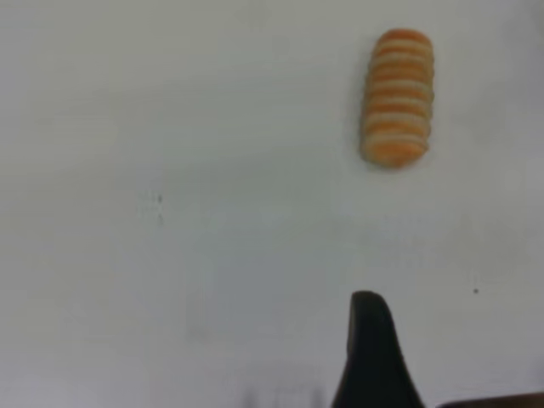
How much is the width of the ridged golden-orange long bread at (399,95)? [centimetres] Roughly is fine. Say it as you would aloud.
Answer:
six centimetres
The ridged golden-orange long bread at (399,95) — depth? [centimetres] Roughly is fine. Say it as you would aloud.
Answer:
forty-eight centimetres
